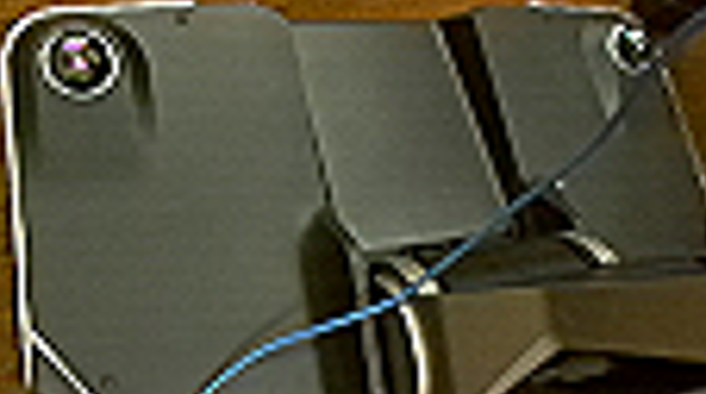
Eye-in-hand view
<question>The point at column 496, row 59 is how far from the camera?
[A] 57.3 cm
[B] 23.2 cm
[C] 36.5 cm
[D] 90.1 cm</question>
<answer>[A] 57.3 cm</answer>
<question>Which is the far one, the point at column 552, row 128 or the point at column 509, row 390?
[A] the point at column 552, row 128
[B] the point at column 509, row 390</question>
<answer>[A] the point at column 552, row 128</answer>
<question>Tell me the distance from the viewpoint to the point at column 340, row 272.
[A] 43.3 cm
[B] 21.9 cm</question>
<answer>[A] 43.3 cm</answer>
